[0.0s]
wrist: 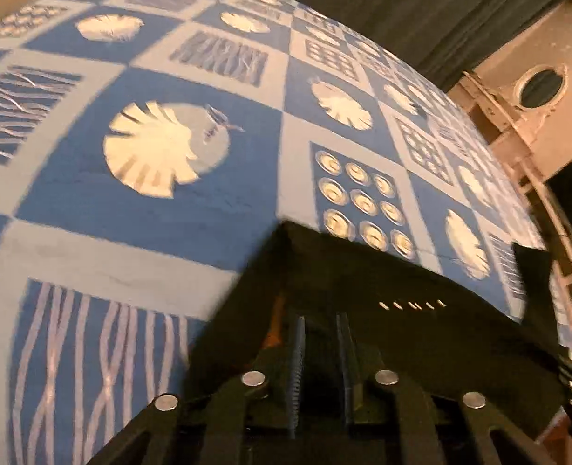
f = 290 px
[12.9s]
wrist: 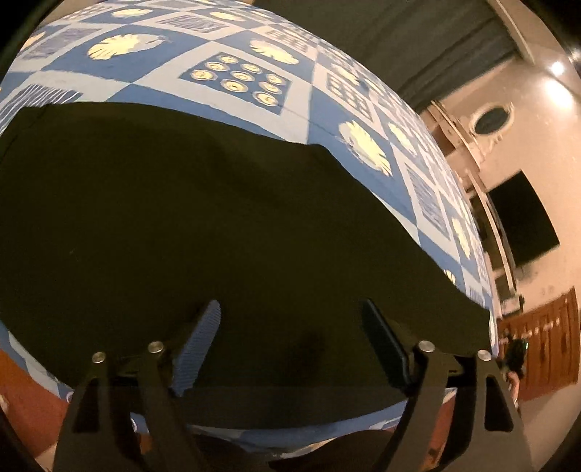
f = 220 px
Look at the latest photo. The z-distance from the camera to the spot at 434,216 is 42 cm.
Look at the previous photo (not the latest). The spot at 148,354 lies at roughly 15 cm from the camera.
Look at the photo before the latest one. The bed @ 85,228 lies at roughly 18 cm from the camera.
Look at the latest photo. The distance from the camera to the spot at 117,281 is 9 cm.
